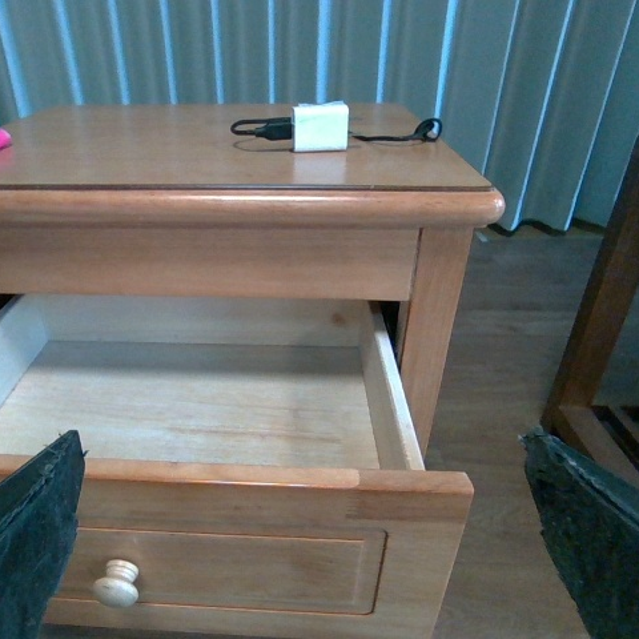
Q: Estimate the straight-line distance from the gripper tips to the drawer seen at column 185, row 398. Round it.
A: roughly 38 cm
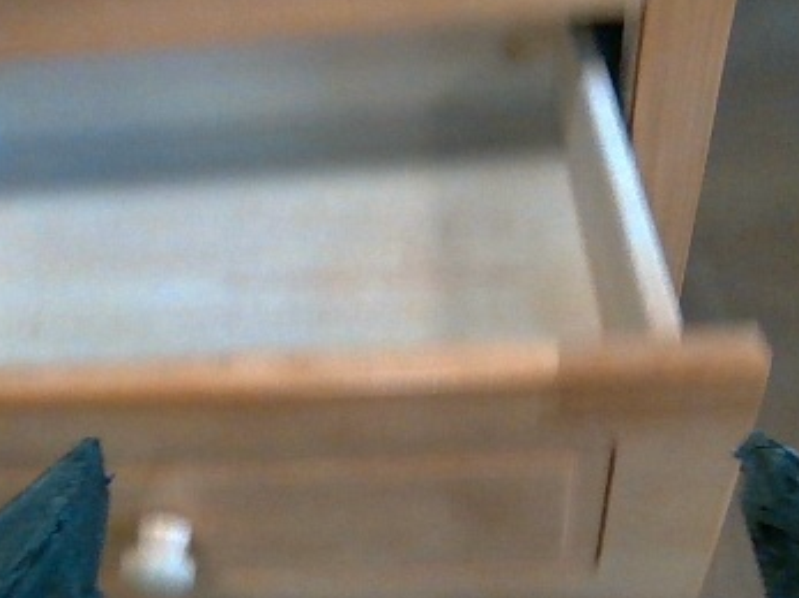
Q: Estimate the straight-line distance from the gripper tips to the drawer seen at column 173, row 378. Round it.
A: roughly 16 cm
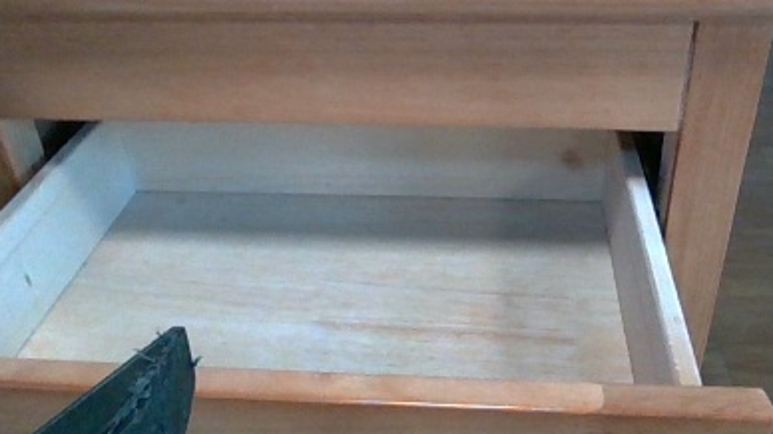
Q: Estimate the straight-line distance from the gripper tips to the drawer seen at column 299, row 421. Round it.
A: roughly 18 cm
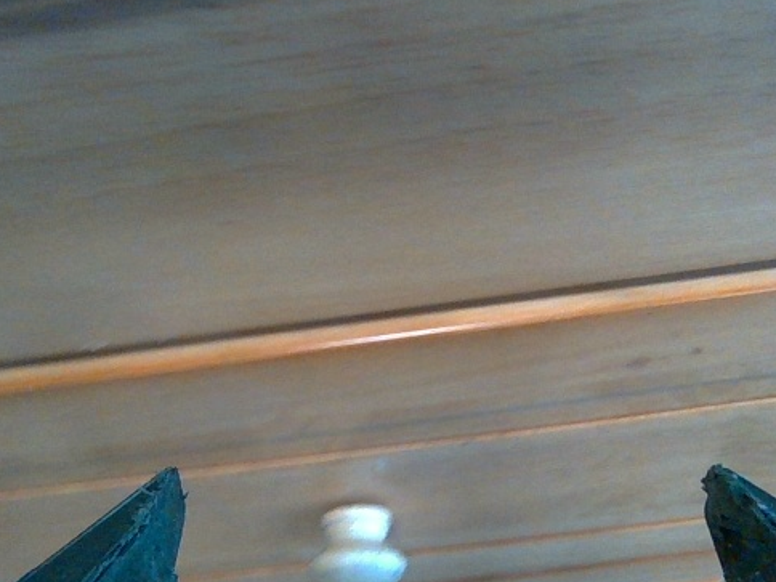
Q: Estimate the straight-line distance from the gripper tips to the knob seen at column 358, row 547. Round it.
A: roughly 8 cm
